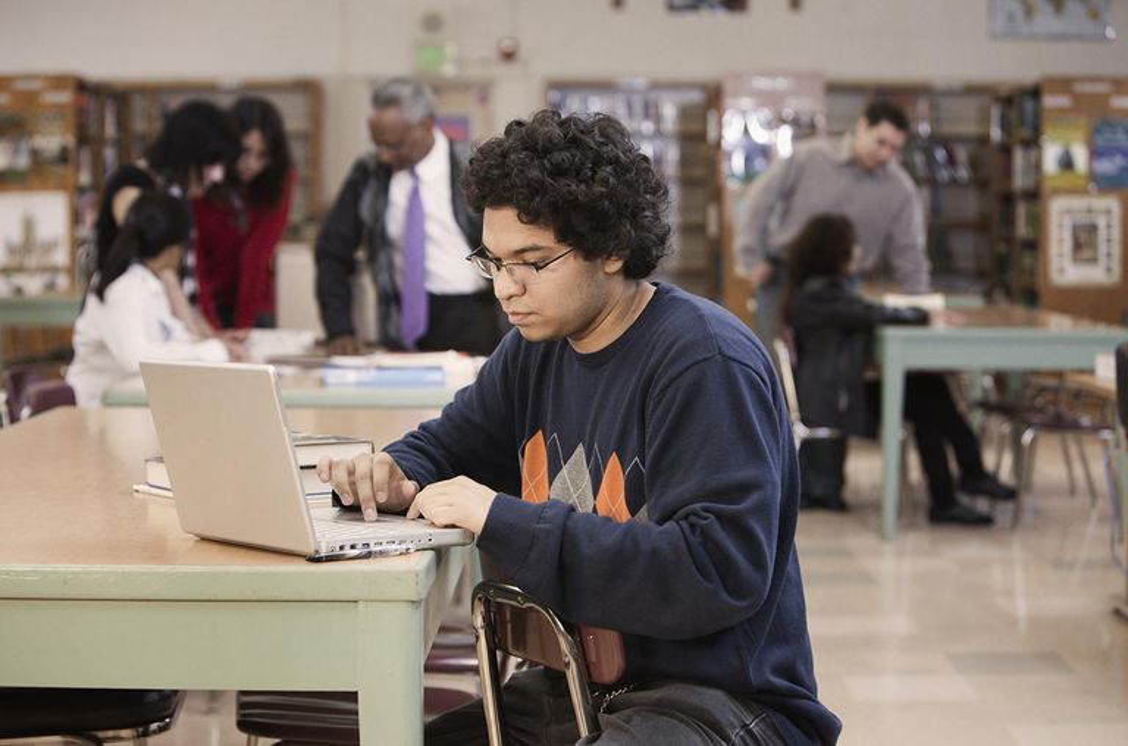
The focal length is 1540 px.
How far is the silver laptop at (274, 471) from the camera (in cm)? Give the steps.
Edge pixels: (182, 529), (470, 535)
Real size: about 31.3 cm
Size in pixels = sqrt((470 - 182)^2 + (535 - 529)^2) = 288 px
Depth = focal length * real size / size in pixels = 1540 * 31.3 / 288 = 167.4 cm
